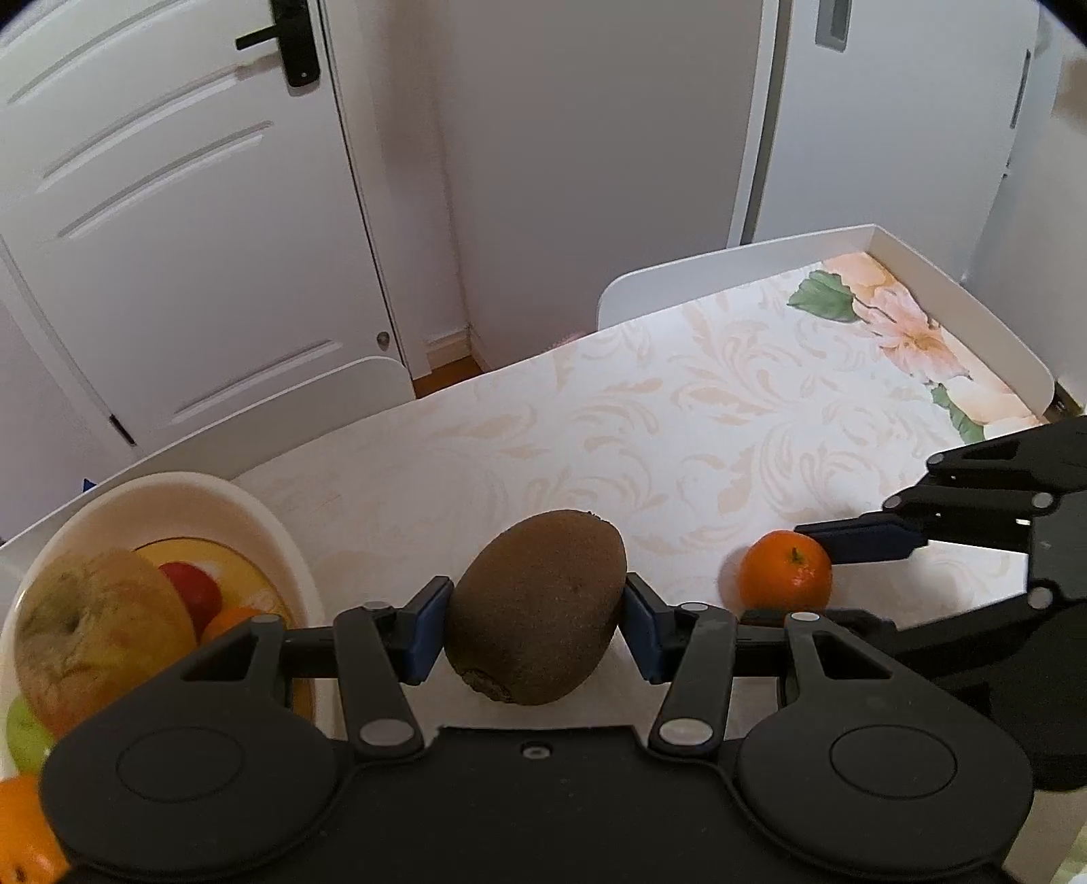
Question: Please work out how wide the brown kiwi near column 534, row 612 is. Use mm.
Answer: Looks like 44 mm.

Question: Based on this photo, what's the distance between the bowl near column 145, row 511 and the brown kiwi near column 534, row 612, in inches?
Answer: I'd say 7.6 in.

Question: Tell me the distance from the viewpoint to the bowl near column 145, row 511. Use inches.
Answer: It's roughly 7.3 in from the lens.

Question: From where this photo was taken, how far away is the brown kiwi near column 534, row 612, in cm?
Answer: Estimated at 12.6 cm.

